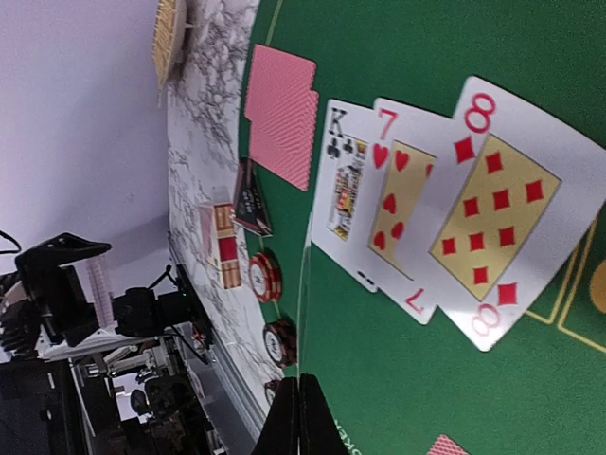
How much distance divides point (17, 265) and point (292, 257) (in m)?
0.271

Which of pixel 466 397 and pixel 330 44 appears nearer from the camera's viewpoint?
pixel 466 397

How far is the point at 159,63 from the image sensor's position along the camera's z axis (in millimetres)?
497

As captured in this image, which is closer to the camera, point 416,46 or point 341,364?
point 416,46

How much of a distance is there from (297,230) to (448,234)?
117 mm

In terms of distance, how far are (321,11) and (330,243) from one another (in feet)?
0.452

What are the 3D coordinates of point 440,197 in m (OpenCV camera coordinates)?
(0.058, -0.011, 0.122)

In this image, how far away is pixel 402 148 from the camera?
0.442 ft

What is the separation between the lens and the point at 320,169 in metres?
0.188

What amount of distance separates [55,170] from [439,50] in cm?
70.4

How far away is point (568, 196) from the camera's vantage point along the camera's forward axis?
0.254 feet

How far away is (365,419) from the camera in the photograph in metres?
0.184

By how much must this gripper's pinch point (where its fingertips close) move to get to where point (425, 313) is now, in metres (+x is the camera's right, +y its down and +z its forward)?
(0.058, -0.012, 0.043)

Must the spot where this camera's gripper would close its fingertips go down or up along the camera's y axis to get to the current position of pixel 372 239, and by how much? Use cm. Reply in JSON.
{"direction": "up", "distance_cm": 4.5}

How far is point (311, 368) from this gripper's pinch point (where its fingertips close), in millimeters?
152

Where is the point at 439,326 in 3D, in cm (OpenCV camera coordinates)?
(6.4, 4.5, 13.0)

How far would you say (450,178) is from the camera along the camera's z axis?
0.117 m

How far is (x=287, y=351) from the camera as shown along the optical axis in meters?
0.240

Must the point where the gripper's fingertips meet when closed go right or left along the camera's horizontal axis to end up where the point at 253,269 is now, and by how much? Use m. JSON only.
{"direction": "left", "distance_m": 0.037}

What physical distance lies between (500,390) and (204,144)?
38.3 cm

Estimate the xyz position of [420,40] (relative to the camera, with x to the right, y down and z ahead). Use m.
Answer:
(0.052, -0.077, 0.114)

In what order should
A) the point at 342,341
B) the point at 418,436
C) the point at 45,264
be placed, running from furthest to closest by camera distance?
the point at 45,264
the point at 342,341
the point at 418,436

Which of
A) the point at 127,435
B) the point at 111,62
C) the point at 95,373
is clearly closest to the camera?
the point at 111,62

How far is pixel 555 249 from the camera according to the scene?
0.273 feet

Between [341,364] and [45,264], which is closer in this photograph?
[341,364]

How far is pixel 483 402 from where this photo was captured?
0.111 meters

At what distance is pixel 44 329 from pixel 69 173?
1.410ft
